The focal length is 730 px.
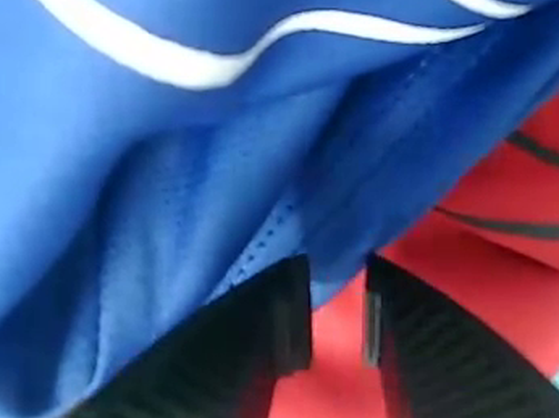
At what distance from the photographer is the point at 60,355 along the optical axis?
0.340 ft

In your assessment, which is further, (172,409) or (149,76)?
(172,409)

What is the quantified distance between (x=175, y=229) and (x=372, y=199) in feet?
0.102

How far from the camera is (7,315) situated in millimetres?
83

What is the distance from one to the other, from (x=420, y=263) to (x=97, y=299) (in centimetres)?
5.6

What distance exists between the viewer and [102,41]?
63 mm

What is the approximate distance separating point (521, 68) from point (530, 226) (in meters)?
0.033

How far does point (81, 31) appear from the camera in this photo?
0.204 feet

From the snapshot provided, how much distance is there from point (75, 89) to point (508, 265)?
0.276 ft

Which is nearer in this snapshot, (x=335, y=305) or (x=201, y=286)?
(x=201, y=286)

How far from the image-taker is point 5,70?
68mm

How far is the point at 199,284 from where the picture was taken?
11.2 cm

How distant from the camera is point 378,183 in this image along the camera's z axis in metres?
0.114

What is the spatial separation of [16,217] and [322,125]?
0.160 feet

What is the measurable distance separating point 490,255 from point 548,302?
0.041ft

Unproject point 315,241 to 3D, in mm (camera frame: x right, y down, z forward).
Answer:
(6, 5, 124)

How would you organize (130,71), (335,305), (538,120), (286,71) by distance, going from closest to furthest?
(130,71), (286,71), (538,120), (335,305)

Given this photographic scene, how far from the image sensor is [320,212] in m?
0.122

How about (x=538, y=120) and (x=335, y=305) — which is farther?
(x=335, y=305)

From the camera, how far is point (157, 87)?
67 mm

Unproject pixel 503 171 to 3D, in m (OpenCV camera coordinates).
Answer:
(0.036, -0.006, 0.116)

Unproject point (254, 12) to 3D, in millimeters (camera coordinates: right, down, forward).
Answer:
(-2, -19, 69)

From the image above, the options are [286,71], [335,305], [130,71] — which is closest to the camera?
[130,71]
